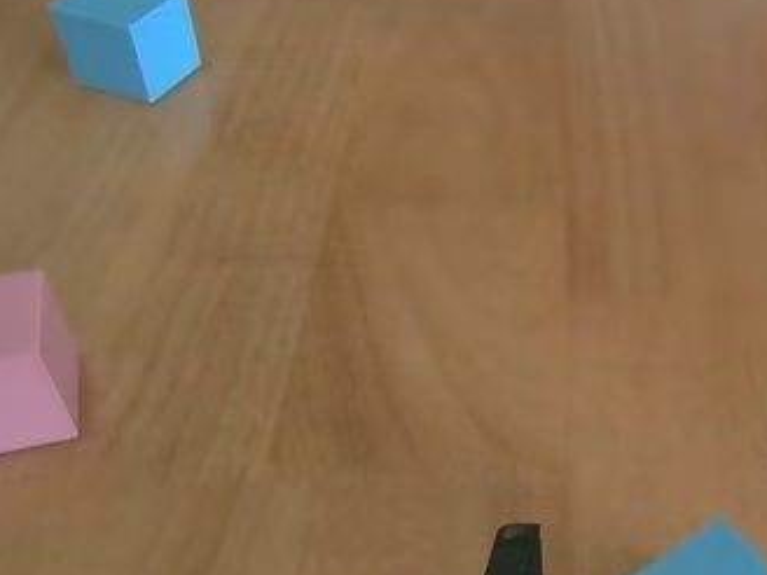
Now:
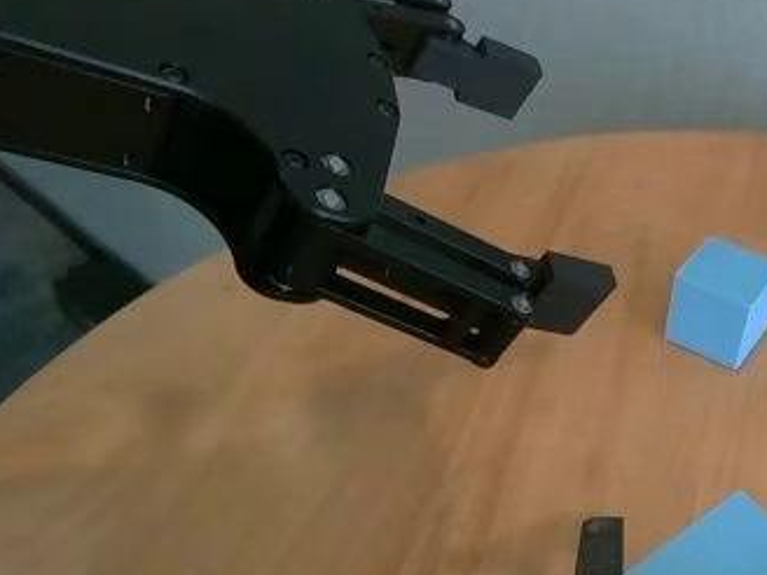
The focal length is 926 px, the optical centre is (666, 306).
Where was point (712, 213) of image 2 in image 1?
out of view
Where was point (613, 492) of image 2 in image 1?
out of view
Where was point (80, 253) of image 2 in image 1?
out of view
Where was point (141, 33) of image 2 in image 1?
out of view
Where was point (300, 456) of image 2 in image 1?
out of view
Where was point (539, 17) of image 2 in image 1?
out of view
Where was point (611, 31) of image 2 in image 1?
out of view
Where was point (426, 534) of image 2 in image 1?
out of view
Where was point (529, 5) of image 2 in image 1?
out of view
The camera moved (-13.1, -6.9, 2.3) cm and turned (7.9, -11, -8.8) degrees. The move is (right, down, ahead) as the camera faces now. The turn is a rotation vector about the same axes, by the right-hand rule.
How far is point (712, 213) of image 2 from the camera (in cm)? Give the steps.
Same point in image 1: out of view, so can't triangulate
Depth by eye ~ 41.5 cm
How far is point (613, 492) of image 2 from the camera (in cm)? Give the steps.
Same point in image 1: out of view, so can't triangulate
Depth by eye ~ 28.3 cm
